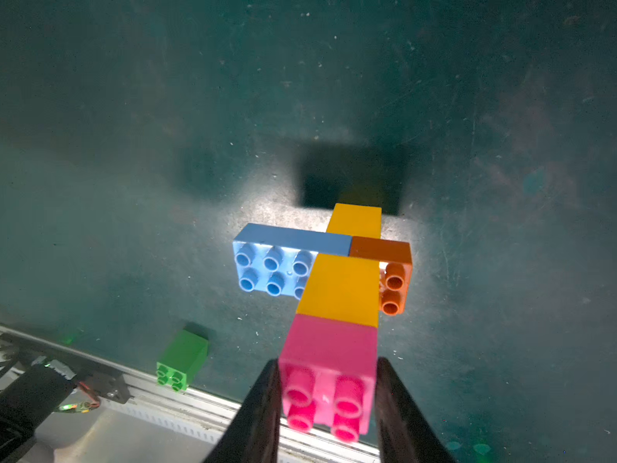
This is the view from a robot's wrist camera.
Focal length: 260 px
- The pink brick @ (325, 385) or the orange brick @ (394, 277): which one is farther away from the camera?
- The orange brick, it's more distant.
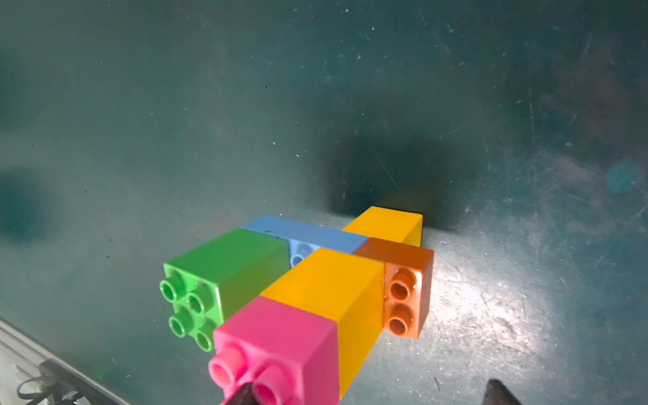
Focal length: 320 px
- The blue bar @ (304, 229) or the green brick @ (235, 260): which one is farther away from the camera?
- The blue bar, it's more distant.
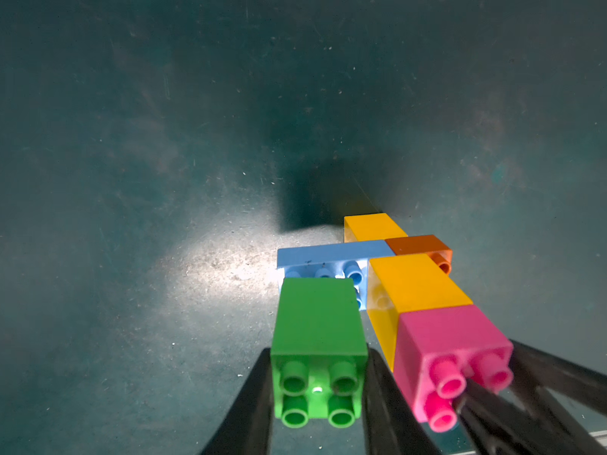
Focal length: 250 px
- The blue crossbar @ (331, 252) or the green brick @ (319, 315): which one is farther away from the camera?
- The blue crossbar, it's more distant.
